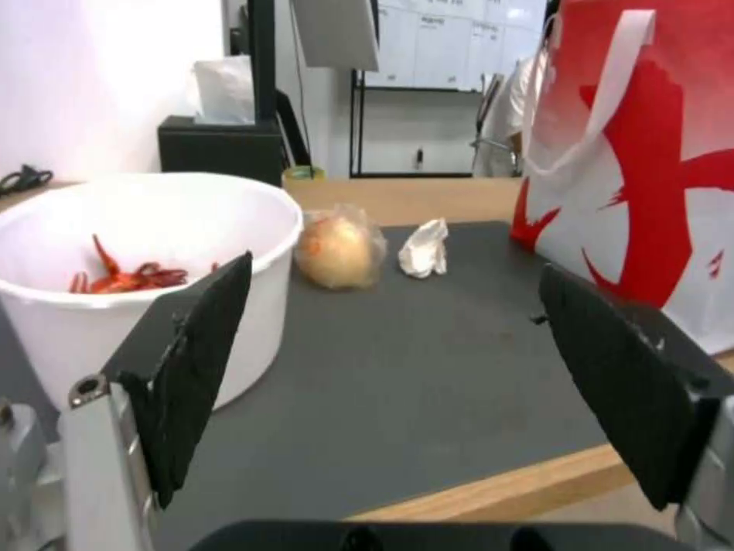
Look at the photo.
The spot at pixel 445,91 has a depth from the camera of 303 cm.
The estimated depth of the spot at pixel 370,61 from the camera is 178 cm.
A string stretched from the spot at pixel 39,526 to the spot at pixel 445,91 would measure 325 cm.
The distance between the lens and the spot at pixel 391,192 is 78 cm.
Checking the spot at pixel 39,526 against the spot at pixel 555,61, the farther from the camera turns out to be the spot at pixel 555,61.
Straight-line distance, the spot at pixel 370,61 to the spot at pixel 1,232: 170 cm.
